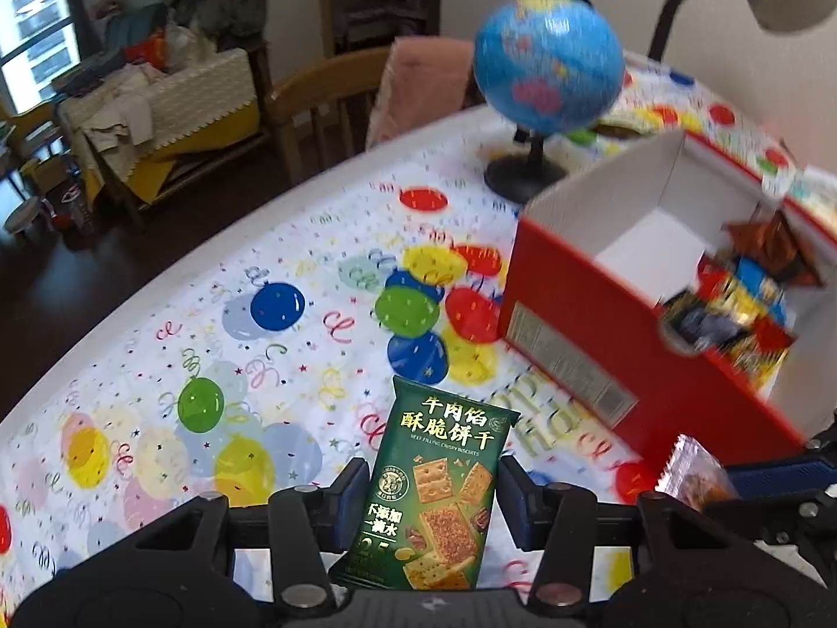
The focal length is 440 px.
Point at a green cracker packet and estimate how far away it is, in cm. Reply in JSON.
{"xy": [433, 493], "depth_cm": 14.9}
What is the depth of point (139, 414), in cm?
26.8
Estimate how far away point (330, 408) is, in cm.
27.8
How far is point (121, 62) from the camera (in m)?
1.442
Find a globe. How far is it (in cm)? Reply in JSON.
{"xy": [546, 64], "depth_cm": 26.7}
